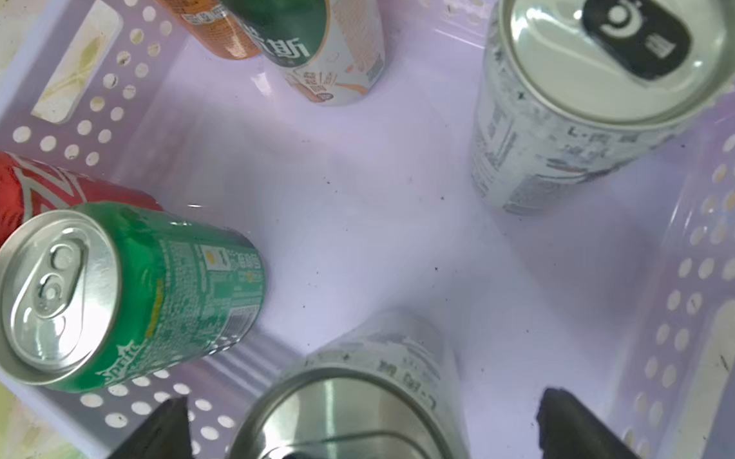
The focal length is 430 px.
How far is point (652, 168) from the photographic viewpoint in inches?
8.93

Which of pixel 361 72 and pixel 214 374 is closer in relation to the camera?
pixel 361 72

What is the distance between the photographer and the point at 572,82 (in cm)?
10.0

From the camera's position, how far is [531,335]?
23.0 centimetres

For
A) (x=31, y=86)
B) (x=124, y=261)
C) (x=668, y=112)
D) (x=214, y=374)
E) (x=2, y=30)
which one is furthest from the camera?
(x=2, y=30)

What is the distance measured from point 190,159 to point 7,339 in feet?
0.471

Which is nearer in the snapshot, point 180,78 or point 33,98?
point 33,98

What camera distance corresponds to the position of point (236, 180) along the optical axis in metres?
0.268

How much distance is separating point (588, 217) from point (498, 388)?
0.095 m

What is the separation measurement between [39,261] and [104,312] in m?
0.033

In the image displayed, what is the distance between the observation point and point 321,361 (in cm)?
10.3

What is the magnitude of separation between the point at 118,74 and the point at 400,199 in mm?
184

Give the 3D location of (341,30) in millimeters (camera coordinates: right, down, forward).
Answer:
(-12, -83, 185)

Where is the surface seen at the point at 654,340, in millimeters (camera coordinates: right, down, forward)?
(131, 46, 207)

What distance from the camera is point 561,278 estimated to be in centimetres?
23.0

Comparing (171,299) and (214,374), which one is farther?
(214,374)

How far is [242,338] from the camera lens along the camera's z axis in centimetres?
25.8

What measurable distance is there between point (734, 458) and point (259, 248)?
0.219m

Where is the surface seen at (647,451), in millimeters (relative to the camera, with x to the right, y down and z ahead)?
(110, 80, 184)

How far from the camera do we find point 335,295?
25.1 centimetres

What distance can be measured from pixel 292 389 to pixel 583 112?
0.088 metres

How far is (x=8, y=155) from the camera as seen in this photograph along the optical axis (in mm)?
181

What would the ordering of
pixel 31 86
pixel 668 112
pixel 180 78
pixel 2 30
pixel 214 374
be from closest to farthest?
pixel 668 112 → pixel 31 86 → pixel 214 374 → pixel 180 78 → pixel 2 30
